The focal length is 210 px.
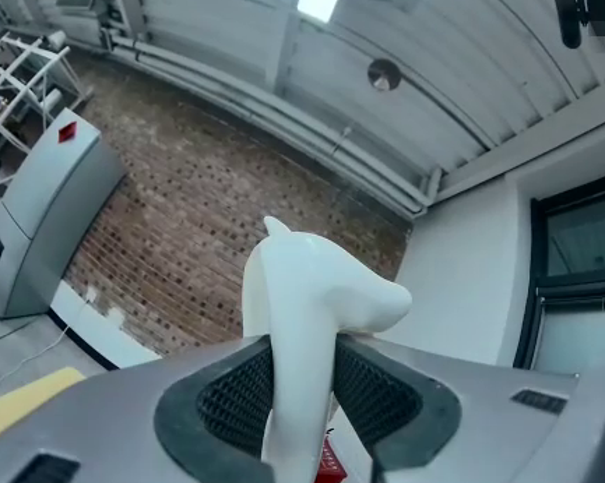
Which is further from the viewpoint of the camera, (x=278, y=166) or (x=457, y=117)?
(x=278, y=166)

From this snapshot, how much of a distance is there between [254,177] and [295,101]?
86.4 centimetres

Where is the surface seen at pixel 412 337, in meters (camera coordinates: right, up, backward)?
(0.779, -0.686, -1.335)

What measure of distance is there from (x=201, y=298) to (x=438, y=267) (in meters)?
1.80

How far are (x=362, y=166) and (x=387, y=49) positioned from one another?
0.90 m

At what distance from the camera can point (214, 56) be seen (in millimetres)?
1572

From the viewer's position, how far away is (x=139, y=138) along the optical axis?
4.939 feet

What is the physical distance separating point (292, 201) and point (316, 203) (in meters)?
0.21

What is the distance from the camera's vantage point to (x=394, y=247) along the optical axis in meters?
1.97

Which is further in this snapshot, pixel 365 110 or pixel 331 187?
pixel 331 187

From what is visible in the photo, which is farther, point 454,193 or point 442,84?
point 454,193

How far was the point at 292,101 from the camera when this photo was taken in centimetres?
178.9

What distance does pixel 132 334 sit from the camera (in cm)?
128.3

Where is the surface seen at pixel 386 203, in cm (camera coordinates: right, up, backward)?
(82.4, 37.6, -197.2)

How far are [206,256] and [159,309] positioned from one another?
53.7 cm

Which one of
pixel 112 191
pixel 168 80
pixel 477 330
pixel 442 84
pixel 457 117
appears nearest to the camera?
pixel 477 330

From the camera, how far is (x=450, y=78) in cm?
98.1

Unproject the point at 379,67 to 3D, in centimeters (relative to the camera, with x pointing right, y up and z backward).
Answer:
(39.9, 90.5, -86.8)

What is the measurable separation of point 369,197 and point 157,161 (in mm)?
1969

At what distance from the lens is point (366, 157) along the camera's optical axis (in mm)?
1557

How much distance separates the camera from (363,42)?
104.3 centimetres

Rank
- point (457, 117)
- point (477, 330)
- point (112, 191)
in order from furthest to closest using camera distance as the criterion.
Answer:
point (112, 191)
point (457, 117)
point (477, 330)

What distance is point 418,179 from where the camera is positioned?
1.90 m
